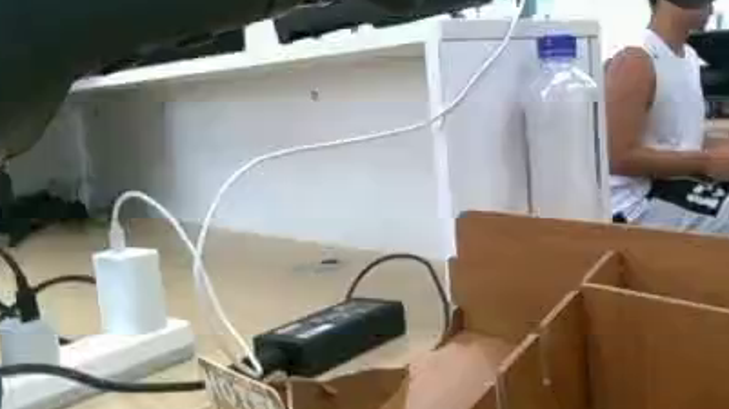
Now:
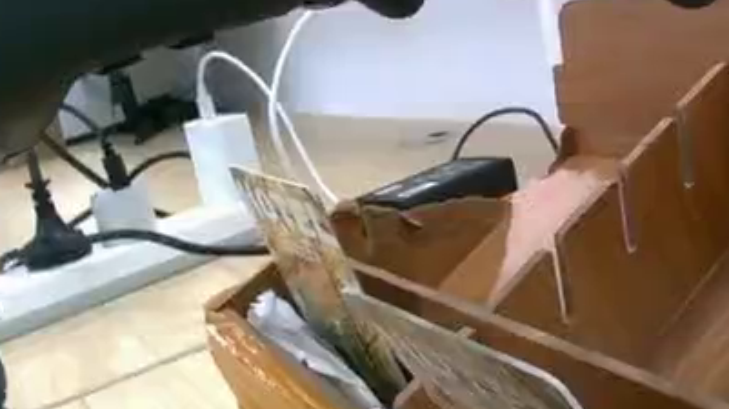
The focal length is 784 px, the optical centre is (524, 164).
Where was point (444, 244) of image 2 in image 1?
out of view
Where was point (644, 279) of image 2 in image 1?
out of view
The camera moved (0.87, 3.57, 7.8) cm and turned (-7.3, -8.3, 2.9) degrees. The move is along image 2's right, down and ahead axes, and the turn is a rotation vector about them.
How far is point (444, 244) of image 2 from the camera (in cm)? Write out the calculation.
Same point in image 1: out of view, so can't triangulate
Estimated depth ≈ 27.8 cm
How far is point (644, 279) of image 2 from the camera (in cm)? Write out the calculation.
Same point in image 1: out of view, so can't triangulate
Estimated depth ≈ 20.0 cm
